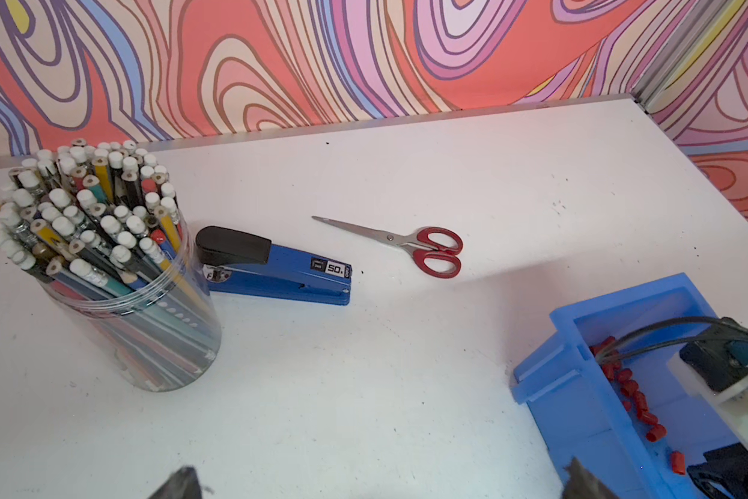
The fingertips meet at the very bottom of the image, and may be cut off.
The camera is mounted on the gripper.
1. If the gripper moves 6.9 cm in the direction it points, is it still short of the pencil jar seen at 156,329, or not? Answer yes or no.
Yes
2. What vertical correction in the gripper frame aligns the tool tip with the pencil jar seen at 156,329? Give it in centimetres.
In the gripper's frame, the vertical correction needed to align with the pencil jar seen at 156,329 is 7.3 cm down.
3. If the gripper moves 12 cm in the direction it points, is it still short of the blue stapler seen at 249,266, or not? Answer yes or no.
Yes
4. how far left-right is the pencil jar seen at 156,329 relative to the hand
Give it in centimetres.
I'd say 14.9 cm left.
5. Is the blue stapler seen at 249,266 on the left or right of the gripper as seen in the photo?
Confirmed: left.
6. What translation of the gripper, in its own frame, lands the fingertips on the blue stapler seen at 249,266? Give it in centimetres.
It's 11.9 cm left, 8.4 cm down and 26.9 cm forward in the gripper's frame.
